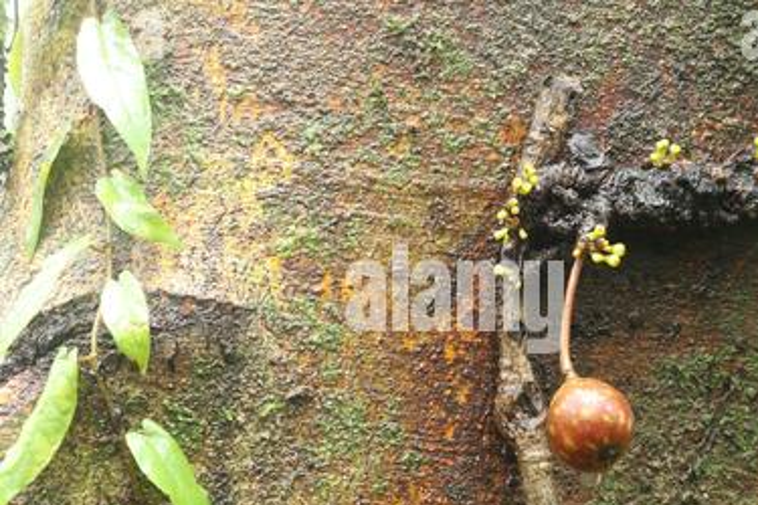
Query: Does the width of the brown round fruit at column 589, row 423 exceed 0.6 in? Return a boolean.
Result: True
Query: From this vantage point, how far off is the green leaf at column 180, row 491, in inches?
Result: Approximately 20 in.
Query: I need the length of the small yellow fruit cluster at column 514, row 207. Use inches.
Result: My estimate is 1 in.
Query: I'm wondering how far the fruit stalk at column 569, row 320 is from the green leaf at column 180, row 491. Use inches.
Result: Approximately 6 in.
